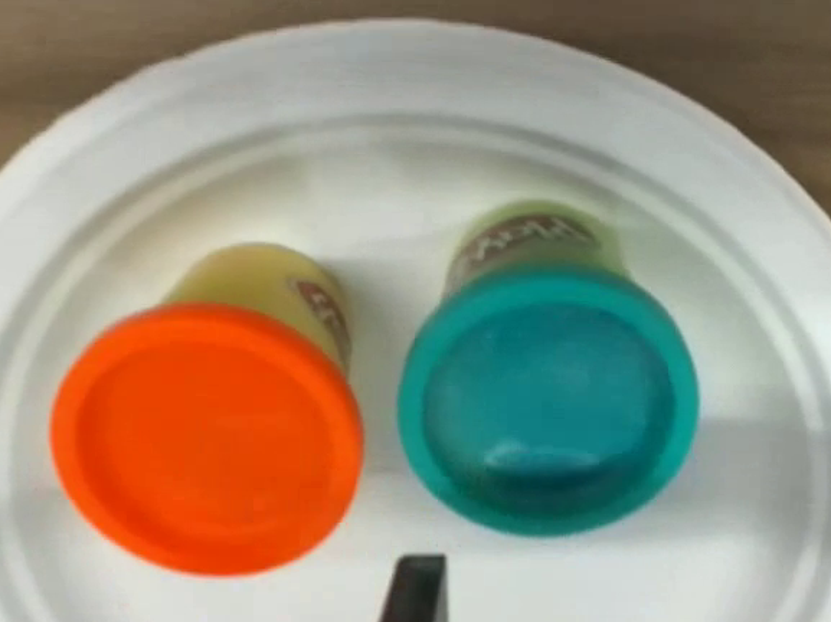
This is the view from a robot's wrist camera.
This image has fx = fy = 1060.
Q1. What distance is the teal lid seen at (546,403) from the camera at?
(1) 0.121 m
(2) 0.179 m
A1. (2) 0.179 m

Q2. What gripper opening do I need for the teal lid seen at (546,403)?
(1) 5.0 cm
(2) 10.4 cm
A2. (1) 5.0 cm

